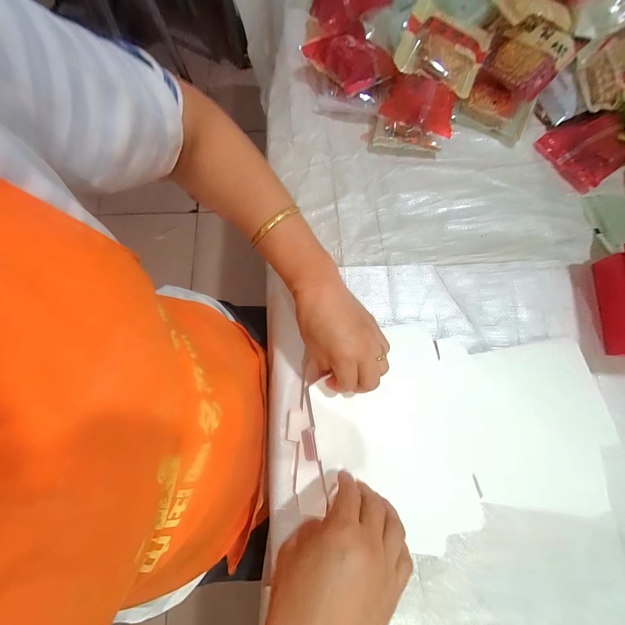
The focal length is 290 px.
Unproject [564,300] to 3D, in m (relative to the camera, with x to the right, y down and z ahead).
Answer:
(0.330, -0.016, 0.387)

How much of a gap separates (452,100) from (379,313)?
0.345 meters

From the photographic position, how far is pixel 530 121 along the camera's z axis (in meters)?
0.458

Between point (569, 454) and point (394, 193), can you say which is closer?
point (569, 454)

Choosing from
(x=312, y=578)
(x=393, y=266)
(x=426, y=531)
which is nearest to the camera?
(x=312, y=578)

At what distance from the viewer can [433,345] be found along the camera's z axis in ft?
1.242

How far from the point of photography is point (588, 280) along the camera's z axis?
15.66 inches

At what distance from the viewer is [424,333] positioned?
38.4cm

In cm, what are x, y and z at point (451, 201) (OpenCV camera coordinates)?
(20.7, -16.5, 43.8)

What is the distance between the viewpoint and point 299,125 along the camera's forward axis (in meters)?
0.486

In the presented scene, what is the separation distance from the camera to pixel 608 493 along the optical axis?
1.084 feet

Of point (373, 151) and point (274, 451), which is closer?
point (274, 451)

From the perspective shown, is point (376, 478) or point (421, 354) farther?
point (421, 354)

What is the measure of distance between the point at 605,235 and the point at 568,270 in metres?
0.072

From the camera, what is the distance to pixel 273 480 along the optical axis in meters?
0.348

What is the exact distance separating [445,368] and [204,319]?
12.04 inches

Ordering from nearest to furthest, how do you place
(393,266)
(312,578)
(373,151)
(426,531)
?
(312,578)
(426,531)
(393,266)
(373,151)

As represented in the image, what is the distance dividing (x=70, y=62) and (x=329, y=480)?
0.408 meters

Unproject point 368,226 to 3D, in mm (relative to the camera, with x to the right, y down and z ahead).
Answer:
(83, -129, 439)

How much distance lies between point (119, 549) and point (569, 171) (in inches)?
25.45

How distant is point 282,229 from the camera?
291mm

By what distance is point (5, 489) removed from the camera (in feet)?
0.354

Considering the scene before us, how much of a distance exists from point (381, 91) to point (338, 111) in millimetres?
72
